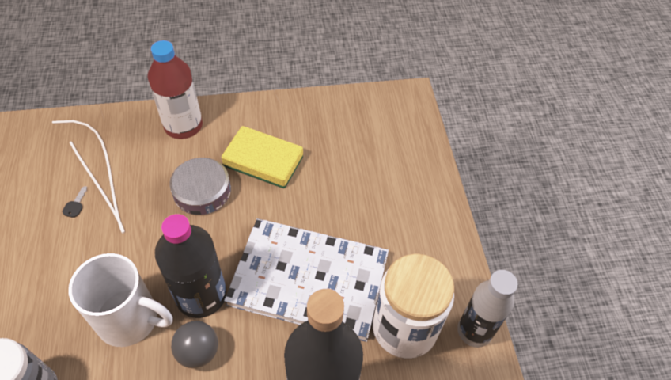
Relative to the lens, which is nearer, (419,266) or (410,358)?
(419,266)

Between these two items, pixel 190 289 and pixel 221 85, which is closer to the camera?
pixel 190 289

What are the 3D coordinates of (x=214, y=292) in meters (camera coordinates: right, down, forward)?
(-0.152, 0.129, 0.750)

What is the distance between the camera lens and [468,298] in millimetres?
811

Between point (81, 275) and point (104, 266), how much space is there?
1.18 inches

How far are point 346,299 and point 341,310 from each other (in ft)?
1.040

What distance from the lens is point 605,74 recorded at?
192.7cm

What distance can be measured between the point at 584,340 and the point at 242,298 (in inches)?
38.45

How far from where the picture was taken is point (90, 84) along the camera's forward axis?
183.6 centimetres

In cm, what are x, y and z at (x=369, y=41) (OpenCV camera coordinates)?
(11.2, -49.2, 198.1)

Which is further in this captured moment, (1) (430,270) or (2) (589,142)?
(2) (589,142)

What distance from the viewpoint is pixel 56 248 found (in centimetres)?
83.6

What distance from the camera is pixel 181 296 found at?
731mm

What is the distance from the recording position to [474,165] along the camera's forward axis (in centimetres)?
170.2

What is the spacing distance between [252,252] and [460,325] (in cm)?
29.4

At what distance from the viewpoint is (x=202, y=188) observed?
2.818 ft

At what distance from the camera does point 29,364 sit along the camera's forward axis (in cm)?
65.7
